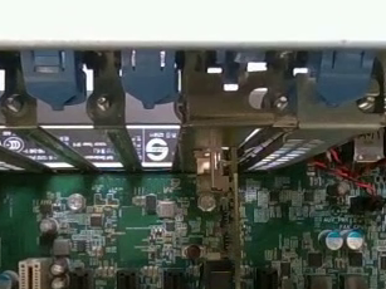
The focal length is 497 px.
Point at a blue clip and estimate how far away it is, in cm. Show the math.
Position in the image: (53, 75)
Opposite edges: (25, 81), (85, 76)
Size in pixels = sqrt((85 - 25)^2 + (81 - 76)^2) = 60 px
True size ≈ 1.2 cm
Distance from the camera = focal length * true size / size in pixels = 497 * 1.2 / 60 = 9.9 cm
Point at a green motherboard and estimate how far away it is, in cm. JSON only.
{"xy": [141, 222], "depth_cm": 22.4}
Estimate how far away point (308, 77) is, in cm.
11.1
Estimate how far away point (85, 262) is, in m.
0.222
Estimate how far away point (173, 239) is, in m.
0.224
